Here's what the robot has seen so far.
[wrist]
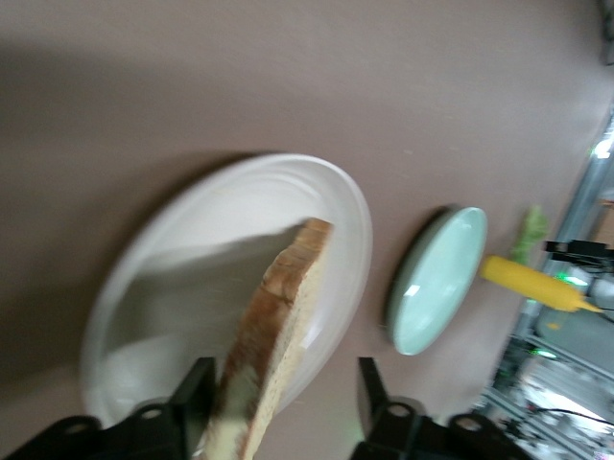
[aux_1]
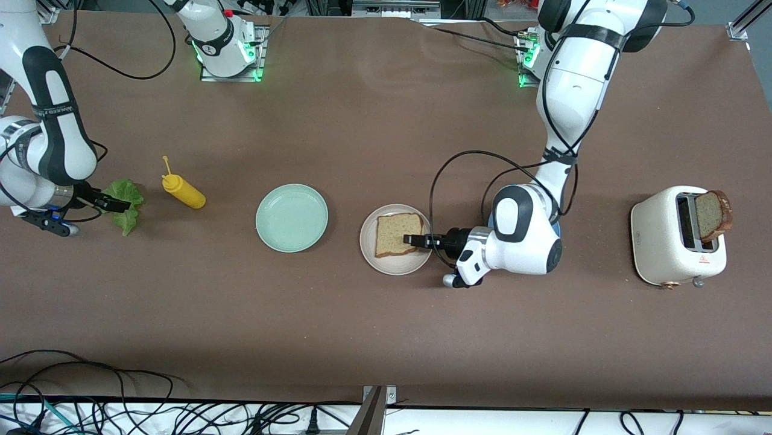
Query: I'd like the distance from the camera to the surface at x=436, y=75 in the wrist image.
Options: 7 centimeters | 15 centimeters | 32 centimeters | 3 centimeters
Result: 32 centimeters
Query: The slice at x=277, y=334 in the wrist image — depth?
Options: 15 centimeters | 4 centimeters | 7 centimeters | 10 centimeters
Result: 15 centimeters
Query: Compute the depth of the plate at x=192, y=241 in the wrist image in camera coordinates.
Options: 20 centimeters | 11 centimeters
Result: 20 centimeters
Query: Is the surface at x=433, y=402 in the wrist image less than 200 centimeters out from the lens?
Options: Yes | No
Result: Yes
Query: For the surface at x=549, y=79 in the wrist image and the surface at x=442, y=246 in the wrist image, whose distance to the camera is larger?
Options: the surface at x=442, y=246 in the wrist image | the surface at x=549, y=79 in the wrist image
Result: the surface at x=549, y=79 in the wrist image
